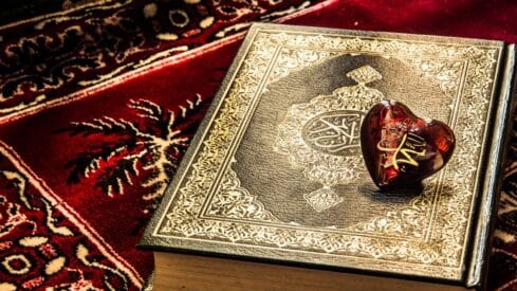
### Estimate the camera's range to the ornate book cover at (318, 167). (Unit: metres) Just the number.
0.610

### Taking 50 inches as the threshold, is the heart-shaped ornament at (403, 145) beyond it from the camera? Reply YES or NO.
NO.

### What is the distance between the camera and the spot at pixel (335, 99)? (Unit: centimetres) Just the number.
65.1

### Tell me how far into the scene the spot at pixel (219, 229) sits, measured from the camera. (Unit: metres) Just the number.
0.583

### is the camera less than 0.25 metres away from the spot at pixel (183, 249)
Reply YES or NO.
NO.

